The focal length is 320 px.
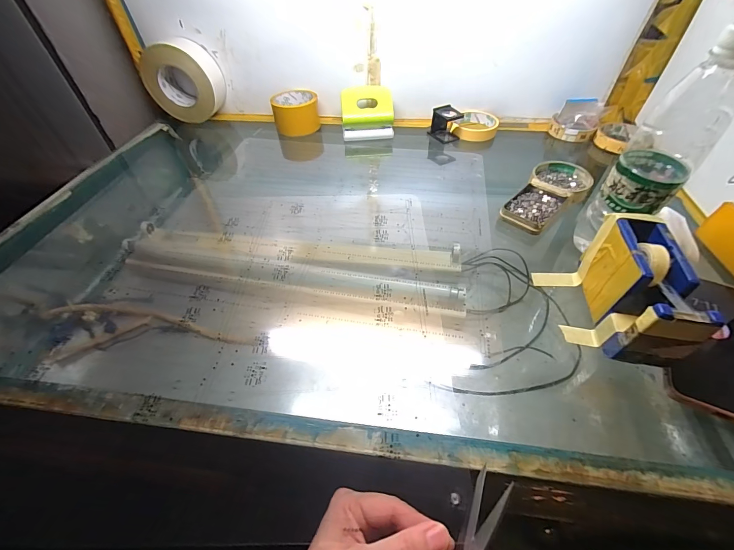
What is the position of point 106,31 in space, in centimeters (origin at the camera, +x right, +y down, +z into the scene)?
(-60.0, -56.0, 73.6)

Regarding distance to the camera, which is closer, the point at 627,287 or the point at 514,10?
the point at 627,287

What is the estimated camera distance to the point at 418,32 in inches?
23.22

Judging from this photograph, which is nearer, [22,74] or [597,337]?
[597,337]

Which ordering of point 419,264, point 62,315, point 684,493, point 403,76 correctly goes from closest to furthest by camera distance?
point 684,493 → point 419,264 → point 62,315 → point 403,76

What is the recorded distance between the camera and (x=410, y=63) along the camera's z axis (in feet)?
2.038

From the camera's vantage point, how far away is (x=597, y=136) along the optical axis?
60.2 cm

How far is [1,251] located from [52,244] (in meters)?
0.076

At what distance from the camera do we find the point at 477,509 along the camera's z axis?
224 millimetres

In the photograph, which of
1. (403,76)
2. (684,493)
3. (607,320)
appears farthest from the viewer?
(403,76)

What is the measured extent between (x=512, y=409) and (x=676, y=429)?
0.207 metres

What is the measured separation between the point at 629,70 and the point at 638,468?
27.73 inches

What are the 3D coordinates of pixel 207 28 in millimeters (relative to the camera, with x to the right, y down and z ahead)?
(-304, -470, 610)

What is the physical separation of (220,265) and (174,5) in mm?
564

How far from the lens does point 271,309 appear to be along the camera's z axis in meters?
0.354

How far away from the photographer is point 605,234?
13.11 inches

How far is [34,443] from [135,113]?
841mm

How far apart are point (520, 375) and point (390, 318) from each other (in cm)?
26.1

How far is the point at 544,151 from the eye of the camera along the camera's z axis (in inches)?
25.87

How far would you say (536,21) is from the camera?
558 mm

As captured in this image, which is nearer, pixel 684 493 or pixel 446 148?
pixel 684 493

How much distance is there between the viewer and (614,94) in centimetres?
63.3

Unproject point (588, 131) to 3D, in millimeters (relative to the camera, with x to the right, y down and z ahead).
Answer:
(415, -269, 599)
